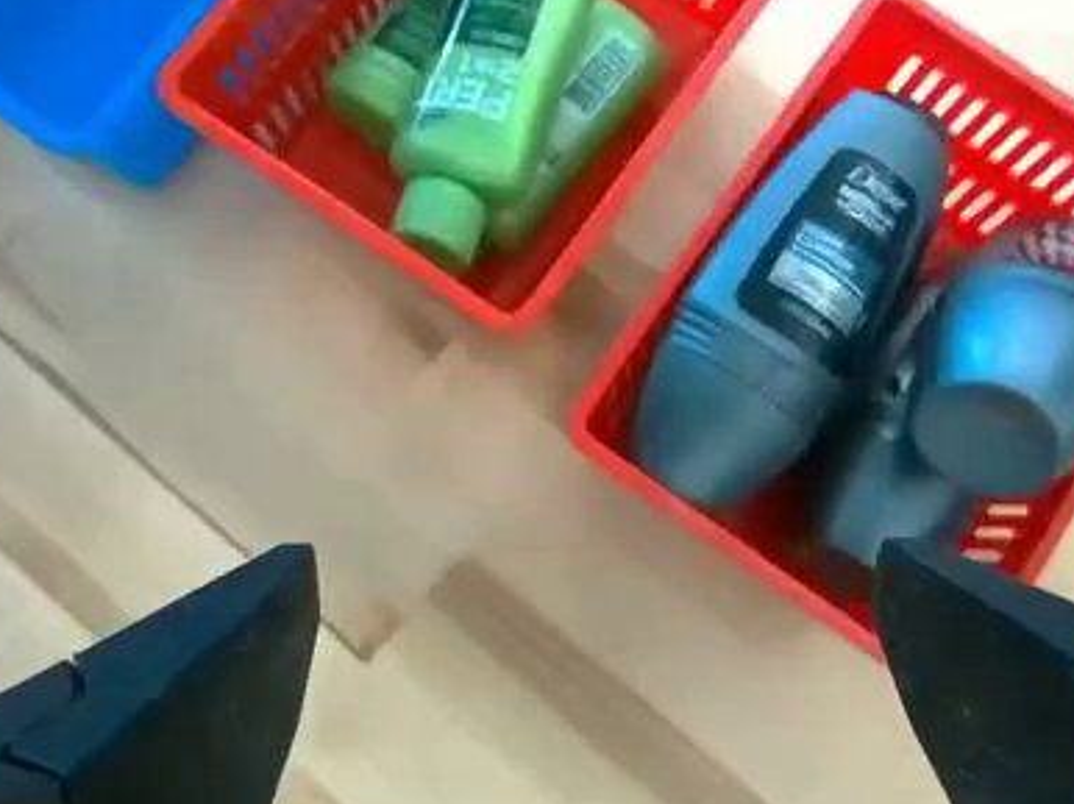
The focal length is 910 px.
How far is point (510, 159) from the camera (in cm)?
23.1
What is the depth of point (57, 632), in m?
0.25
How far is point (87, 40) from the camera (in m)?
0.28
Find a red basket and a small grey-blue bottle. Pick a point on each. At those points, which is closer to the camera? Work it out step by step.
Red basket: pixel (1047, 162), depth ≈ 25.2 cm
Small grey-blue bottle: pixel (805, 274), depth ≈ 20.9 cm
Compare the depths: 20.9 < 25.2
Closer: small grey-blue bottle
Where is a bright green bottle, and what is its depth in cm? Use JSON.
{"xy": [374, 82], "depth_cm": 25.9}
